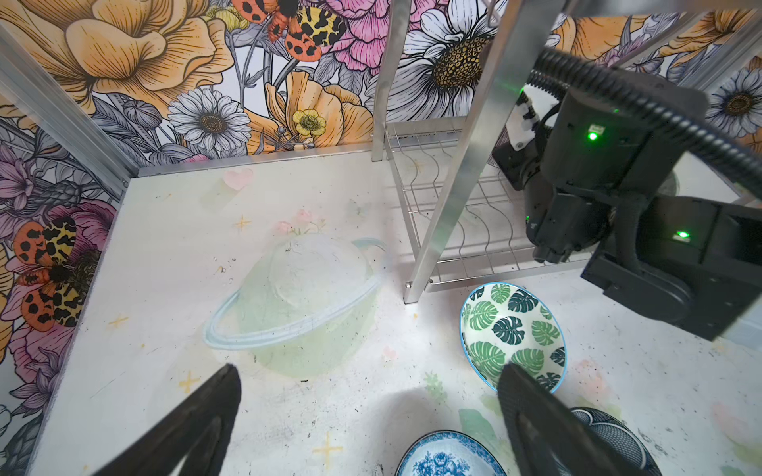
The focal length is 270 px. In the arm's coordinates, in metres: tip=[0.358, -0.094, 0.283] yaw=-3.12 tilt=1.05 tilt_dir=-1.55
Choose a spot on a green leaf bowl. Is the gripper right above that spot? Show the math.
Green leaf bowl: at (509, 326)
Going straight down, the gripper lands at: (365, 408)
Offset right in the picture ≈ 0.193 m
Offset up in the picture ≈ 0.086 m
Picture right, in the arm's axes = (cos(yaw), sin(yaw)) = (cos(-3.12), sin(-3.12)) = (-1.000, -0.022)
Picture up, in the arm's axes = (-sin(yaw), cos(yaw)) = (0.022, -1.000)
Move = offset right × picture right + offset up × picture up = 0.193 × (-1.000, -0.022) + 0.086 × (0.022, -1.000) = (-0.191, -0.090) m
Target = tip + move = (0.358, -0.094) + (-0.191, -0.090) = (0.167, -0.184) m
Distance to move = √((-0.191)² + (-0.090)²) = 0.211 m
Lined up (within 0.02 m)? 0.211 ≥ 0.02, so no
